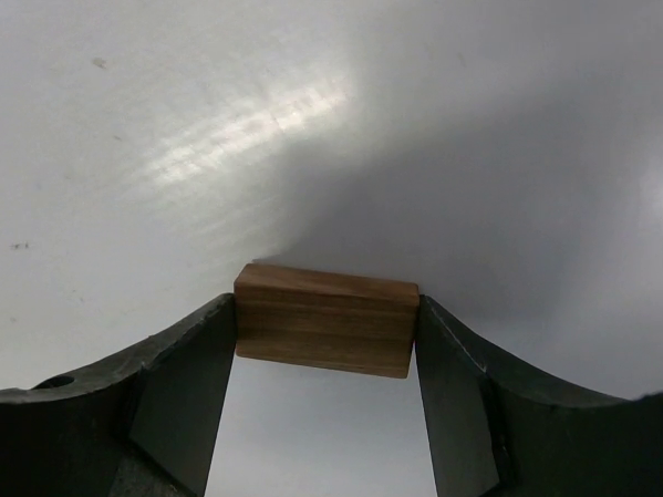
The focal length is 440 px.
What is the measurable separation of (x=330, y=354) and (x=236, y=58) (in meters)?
0.099

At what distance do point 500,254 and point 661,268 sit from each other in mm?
51

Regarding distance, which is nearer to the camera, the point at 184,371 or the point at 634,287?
the point at 184,371

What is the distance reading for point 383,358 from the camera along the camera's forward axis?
14.6 cm

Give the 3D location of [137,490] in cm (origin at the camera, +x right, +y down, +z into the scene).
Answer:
(-3.5, 4.4, 7.8)

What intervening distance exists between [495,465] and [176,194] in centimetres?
12.5

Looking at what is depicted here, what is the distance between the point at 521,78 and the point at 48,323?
7.64 inches

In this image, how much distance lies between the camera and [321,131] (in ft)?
0.445

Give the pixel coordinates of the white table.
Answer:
[144, 100]

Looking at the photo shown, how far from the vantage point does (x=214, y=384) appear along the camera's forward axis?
12.1 cm

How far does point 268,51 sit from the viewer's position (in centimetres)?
13.0

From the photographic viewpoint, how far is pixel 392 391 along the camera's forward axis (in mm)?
165

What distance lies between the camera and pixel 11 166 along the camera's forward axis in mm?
154

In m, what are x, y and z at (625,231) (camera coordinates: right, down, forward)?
(0.093, -0.005, 0.133)

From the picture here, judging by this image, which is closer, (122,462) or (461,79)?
(122,462)

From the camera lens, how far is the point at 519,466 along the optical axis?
6.0 centimetres

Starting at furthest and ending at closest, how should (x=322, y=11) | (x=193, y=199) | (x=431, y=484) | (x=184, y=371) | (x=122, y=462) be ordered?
1. (x=431, y=484)
2. (x=193, y=199)
3. (x=322, y=11)
4. (x=184, y=371)
5. (x=122, y=462)

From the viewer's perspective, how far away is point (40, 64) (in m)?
0.141
